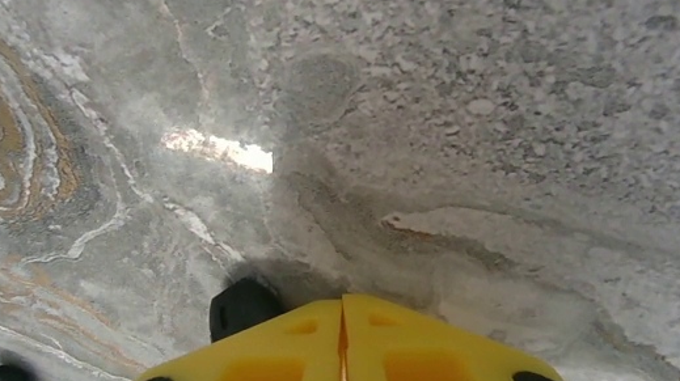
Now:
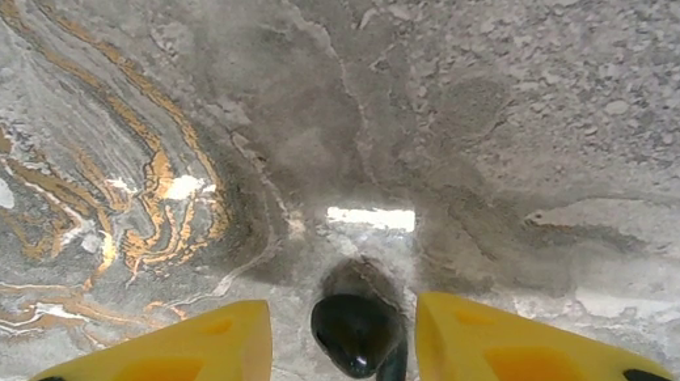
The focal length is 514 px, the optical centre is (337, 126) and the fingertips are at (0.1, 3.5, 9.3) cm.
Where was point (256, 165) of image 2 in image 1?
[98, 126]
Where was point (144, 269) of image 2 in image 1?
out of view
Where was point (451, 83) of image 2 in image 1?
[294, 58]
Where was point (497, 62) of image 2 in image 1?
[344, 39]
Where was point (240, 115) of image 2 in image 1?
[78, 71]
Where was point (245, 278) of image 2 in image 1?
[97, 243]
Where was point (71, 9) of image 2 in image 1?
out of view
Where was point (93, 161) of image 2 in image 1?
out of view
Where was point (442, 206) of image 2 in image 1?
[291, 194]
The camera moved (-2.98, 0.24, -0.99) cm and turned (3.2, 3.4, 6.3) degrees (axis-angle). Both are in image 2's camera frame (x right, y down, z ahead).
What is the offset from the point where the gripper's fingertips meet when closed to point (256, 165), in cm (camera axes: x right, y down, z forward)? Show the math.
In image 1: (98, 126)
Lens distortion: small
Corrected for the turn = (98, 126) rotated by (-3.2, -3.4, -6.3) degrees = (62, 184)
Shift in x = 62 − 256 = -194 px
Pixels from centre = 62 − 337 = -275 px
Depth = (focal length × move right − pixels from centre × move ahead) / shift = (514 × (-2.98) − (-275) × (-0.99)) / (-194) = (-1531.72 − 272.25) / (-194) = -1803.97 / (-194) = 9.3 cm
Right of the camera = (x − centre x) × depth / focal length = (256 − 337) × 9.3 / 514 = -1.5 cm
Down from the camera = (y − centre y) × depth / focal length = (165 − 126) × 9.3 / 514 = 0.7 cm
Offset = (right, down, depth) − fingertips = (-1.5, 0.7, 9.3) − (0.1, 3.5, 9.3) = (-1.6, -2.8, 0.0) cm
Would closing now pinch that exact spot? no
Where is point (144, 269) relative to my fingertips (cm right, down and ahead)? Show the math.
In image 1: out of view, so can't triangulate
Depth ≈ 10.4 cm
Right of the camera = (x − centre x) × depth / focal length = (144 − 337) × 10.4 / 514 = -3.9 cm
Down from the camera = (y − centre y) × depth / focal length = (269 − 126) × 10.4 / 514 = 2.9 cm
Offset = (right, down, depth) − fingertips = (-3.9, 2.9, 10.4) − (0.1, 3.5, 9.3) = (-4.0, -0.6, 1.1) cm
Would closing now pinch that exact spot? maybe
